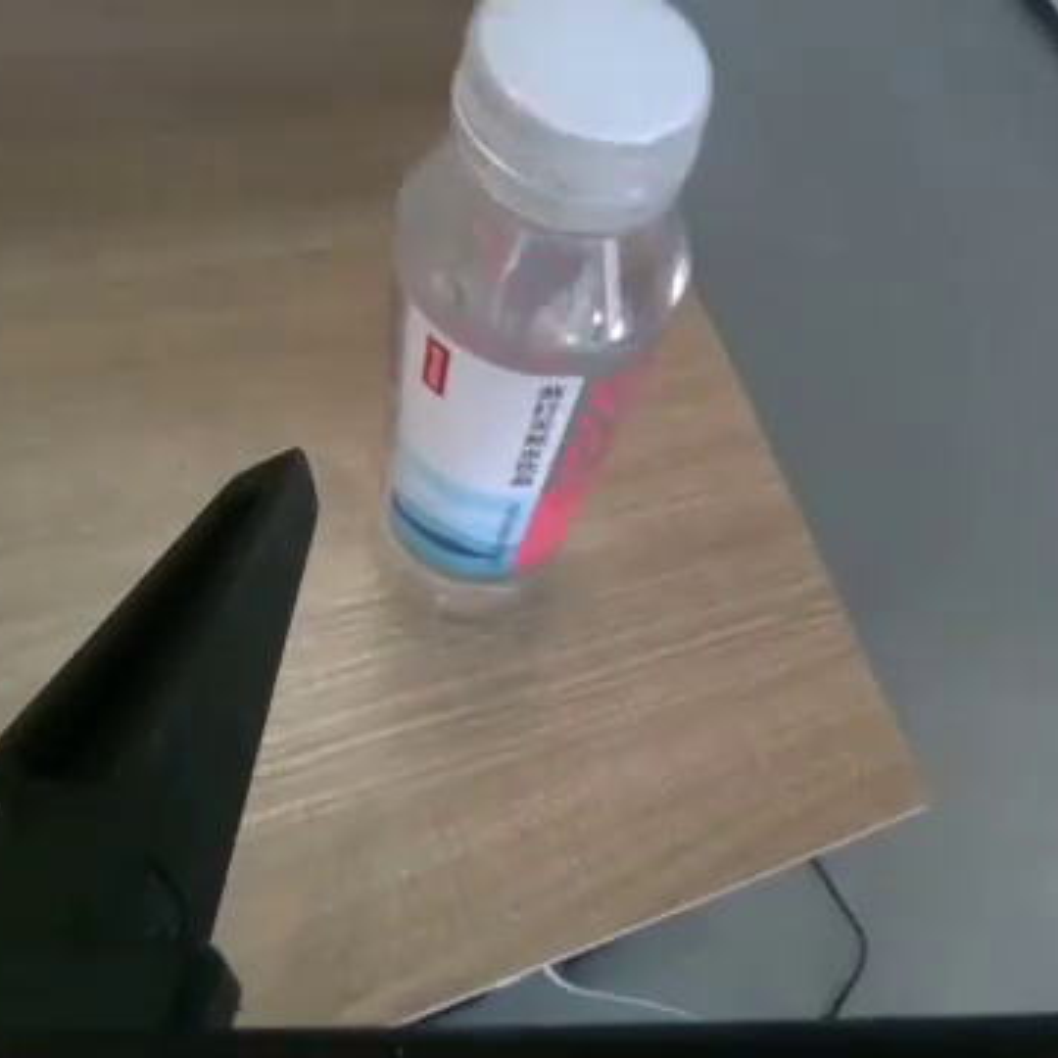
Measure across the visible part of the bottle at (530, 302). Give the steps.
Real span ≈ 5.0 cm
Endpoints: (401, 287), (666, 318)
Span in pixels = √((666 - 401)² + (318 - 287)²) = 267 px
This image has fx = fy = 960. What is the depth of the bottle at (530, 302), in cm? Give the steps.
Depth = focal length · real span / span in pixels = 960 · 5.0 / 267 = 18.0 cm
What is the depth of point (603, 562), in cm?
32.7
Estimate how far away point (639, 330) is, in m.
0.182
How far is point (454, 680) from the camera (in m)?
0.295
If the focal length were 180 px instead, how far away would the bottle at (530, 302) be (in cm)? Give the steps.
Depth = focal length · real span / span in pixels = 180 · 5.0 / 267 = 3.4 cm
